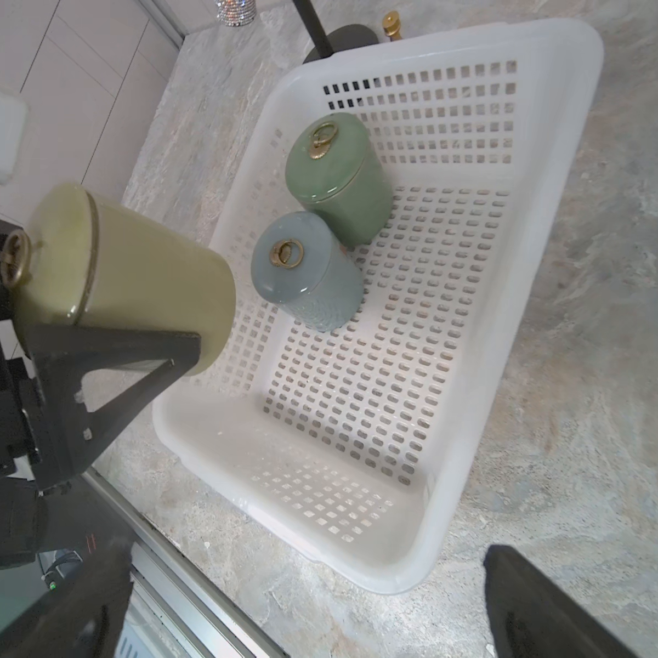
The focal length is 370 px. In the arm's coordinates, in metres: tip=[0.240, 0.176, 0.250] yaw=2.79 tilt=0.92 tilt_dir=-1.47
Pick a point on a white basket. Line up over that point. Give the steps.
White basket: at (329, 428)
Spot straight below the gripper: (432, 516)
Gap right in the picture ~ -0.116 m
Gap up in the picture ~ 0.063 m
Picture right, in the arm's axes = (cos(yaw), sin(yaw)) = (cos(2.79), sin(2.79)) = (-0.939, 0.344)
Picture up, in the arm's axes = (-sin(yaw), cos(yaw)) = (-0.344, -0.939)
Move = gap right * picture right + gap up * picture up = -0.116 * (-0.939, 0.344) + 0.063 * (-0.344, -0.939) = (0.087, -0.099) m
Goal = tip + move = (0.240, 0.176) + (0.087, -0.099) = (0.327, 0.077) m
Length of the move = sqrt(0.087**2 + (-0.099)**2) = 0.132 m
Already lined up (within 0.02 m)? 0.132 >= 0.02, so no
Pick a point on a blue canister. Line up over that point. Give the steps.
Blue canister: at (307, 277)
Spot straight below the gripper: (432, 516)
Gap right in the picture ~ -0.084 m
Gap up in the picture ~ 0.165 m
Picture right, in the arm's axes = (cos(yaw), sin(yaw)) = (cos(2.79), sin(2.79)) = (-0.939, 0.344)
Picture up, in the arm's axes = (-sin(yaw), cos(yaw)) = (-0.344, -0.939)
Move = gap right * picture right + gap up * picture up = -0.084 * (-0.939, 0.344) + 0.165 * (-0.344, -0.939) = (0.022, -0.184) m
Goal = tip + move = (0.240, 0.176) + (0.022, -0.184) = (0.262, -0.008) m
Length of the move = sqrt(0.022**2 + (-0.184)**2) = 0.185 m
Already lined up (within 0.02 m)? 0.185 >= 0.02, so no
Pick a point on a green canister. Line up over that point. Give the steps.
Green canister: at (337, 181)
Spot straight below the gripper: (432, 516)
Gap right in the picture ~ -0.054 m
Gap up in the picture ~ 0.240 m
Picture right, in the arm's axes = (cos(yaw), sin(yaw)) = (cos(2.79), sin(2.79)) = (-0.939, 0.344)
Picture up, in the arm's axes = (-sin(yaw), cos(yaw)) = (-0.344, -0.939)
Move = gap right * picture right + gap up * picture up = -0.054 * (-0.939, 0.344) + 0.240 * (-0.344, -0.939) = (-0.032, -0.244) m
Goal = tip + move = (0.240, 0.176) + (-0.032, -0.244) = (0.208, -0.068) m
Length of the move = sqrt((-0.032)**2 + (-0.244)**2) = 0.246 m
Already lined up (within 0.02 m)? 0.246 >= 0.02, so no
